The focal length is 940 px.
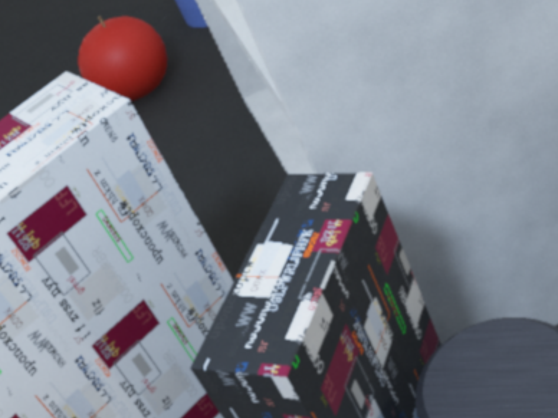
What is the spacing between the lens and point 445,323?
473 millimetres

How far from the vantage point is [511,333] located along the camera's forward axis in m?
0.353

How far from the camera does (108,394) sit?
1.478 feet

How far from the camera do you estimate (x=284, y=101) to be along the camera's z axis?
0.378 metres

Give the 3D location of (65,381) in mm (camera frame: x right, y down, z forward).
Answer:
(-96, 78, 432)

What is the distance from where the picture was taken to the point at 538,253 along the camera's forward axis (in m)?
0.466

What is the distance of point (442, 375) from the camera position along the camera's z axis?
1.152ft

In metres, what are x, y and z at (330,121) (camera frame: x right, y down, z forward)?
(0.021, -0.036, 0.385)

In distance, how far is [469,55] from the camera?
38.8 cm

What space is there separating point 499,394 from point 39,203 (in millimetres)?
200

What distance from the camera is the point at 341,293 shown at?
34.0 cm
